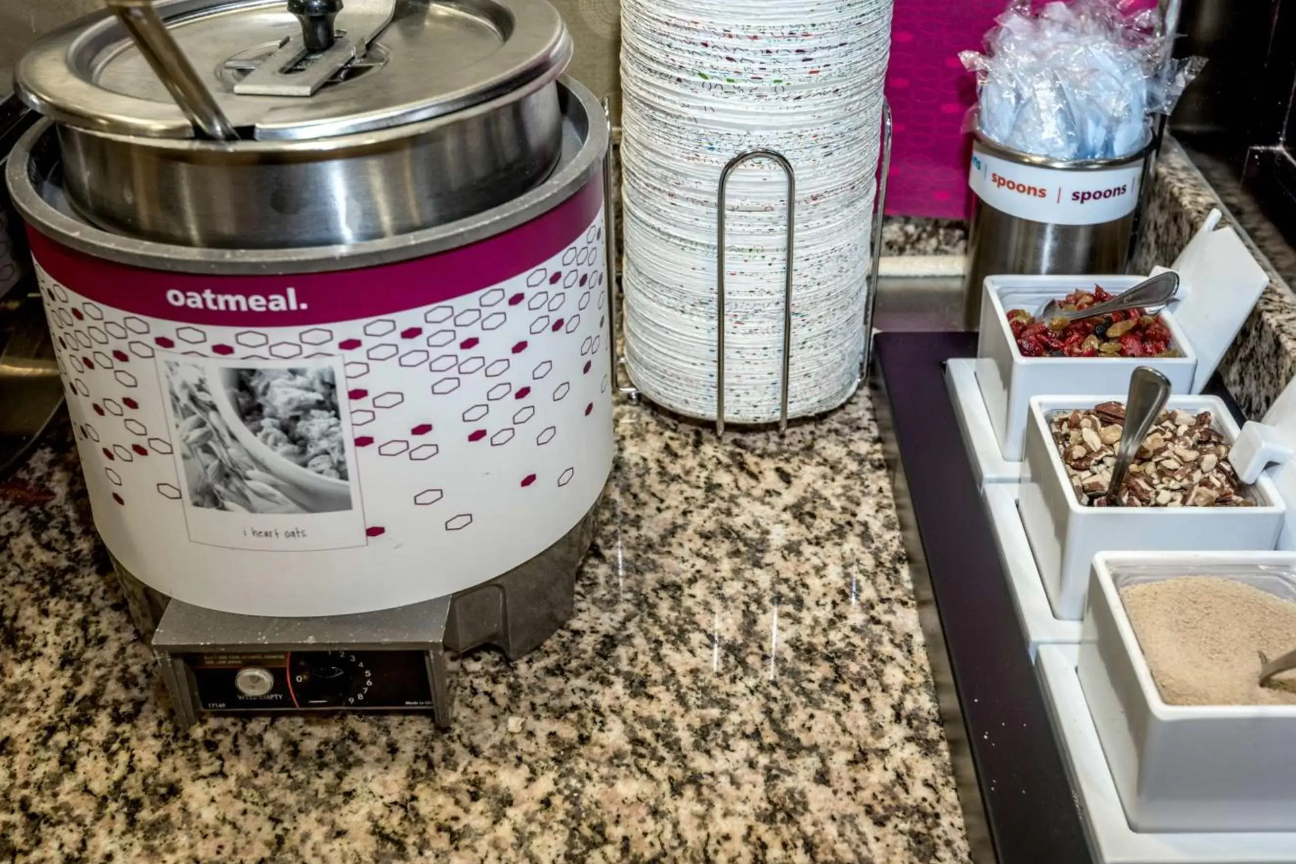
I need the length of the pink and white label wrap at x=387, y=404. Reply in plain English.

The estimated length of the pink and white label wrap at x=387, y=404 is 285 mm.

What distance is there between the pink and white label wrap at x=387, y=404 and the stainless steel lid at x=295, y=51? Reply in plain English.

A straight line from the pink and white label wrap at x=387, y=404 to the stainless steel lid at x=295, y=51 would be 198 mm long.

